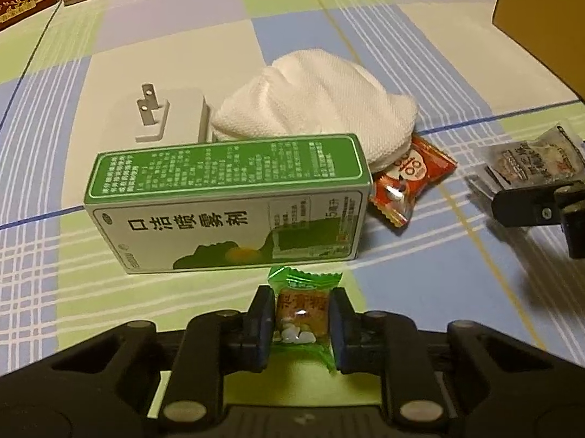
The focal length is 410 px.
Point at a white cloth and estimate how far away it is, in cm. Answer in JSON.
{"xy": [309, 93], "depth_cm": 20.1}
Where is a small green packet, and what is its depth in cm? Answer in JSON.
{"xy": [300, 293], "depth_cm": 13.5}
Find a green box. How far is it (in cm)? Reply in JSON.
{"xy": [267, 200], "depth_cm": 15.3}
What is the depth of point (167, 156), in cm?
15.9
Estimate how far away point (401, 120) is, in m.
0.208
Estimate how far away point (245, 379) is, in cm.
15.4
